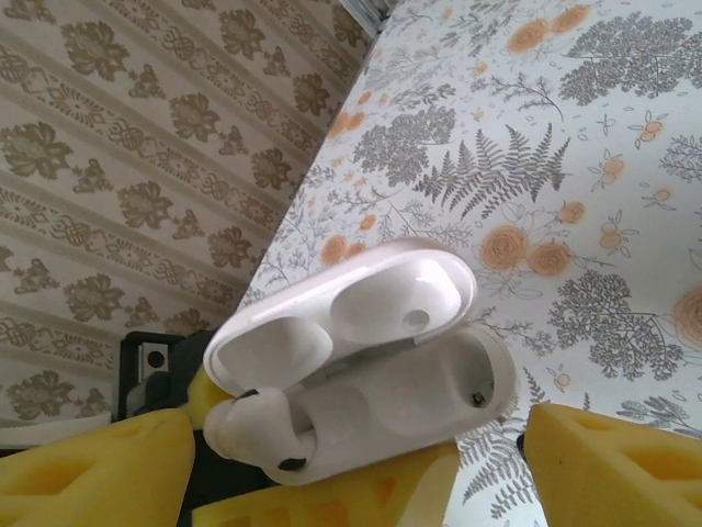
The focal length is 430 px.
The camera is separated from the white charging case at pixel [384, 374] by 98 mm.
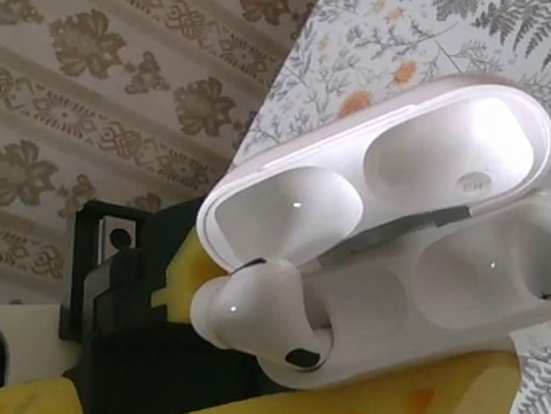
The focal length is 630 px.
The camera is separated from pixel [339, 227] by 105 mm.
